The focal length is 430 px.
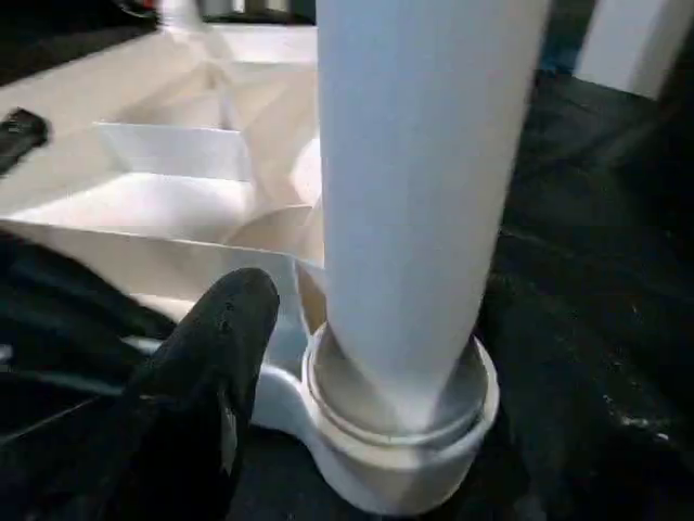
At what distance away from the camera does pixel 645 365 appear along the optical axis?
176mm

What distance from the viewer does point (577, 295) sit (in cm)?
21.1

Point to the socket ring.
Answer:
(401, 435)

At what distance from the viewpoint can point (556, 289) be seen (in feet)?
0.709

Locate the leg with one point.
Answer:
(423,195)
